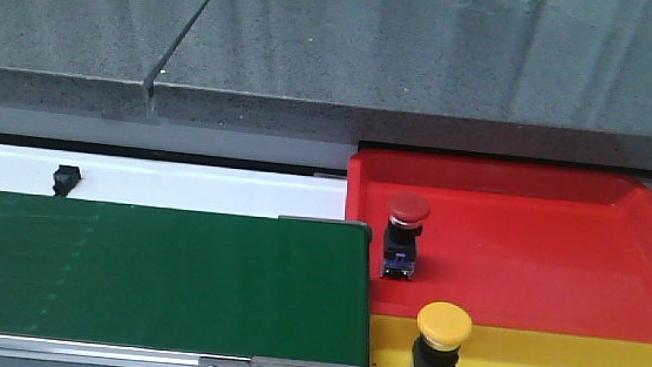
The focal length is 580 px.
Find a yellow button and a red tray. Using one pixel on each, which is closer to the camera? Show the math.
Yellow button: pixel (443, 323), depth ≈ 39.6 cm
Red tray: pixel (563, 250), depth ≈ 58.3 cm
Depths: 39.6 < 58.3
Closer: yellow button
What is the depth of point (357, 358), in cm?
37.8
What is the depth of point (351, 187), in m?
0.600
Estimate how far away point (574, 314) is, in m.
0.513
